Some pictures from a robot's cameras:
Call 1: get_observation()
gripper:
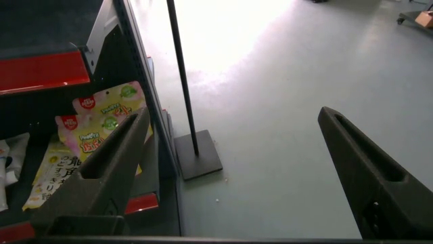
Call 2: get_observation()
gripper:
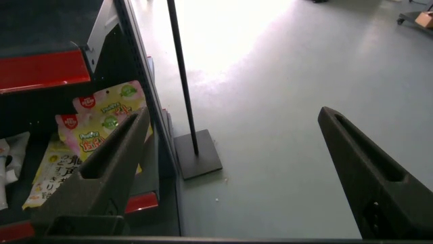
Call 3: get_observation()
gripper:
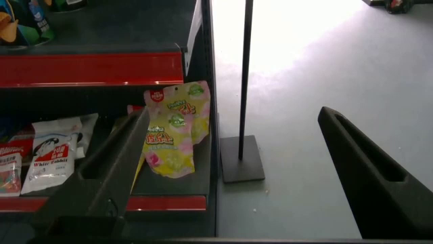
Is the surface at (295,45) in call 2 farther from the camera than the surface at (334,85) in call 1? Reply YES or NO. YES
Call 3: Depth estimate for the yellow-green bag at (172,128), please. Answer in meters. 0.53
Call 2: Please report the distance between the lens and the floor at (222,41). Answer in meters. 2.07
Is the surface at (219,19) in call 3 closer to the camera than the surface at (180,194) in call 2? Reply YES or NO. NO
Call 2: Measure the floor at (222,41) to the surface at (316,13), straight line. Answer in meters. 1.30
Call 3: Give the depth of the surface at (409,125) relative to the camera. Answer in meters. 1.48
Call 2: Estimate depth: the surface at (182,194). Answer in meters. 1.12
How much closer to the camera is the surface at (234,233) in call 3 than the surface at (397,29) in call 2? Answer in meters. 1.39
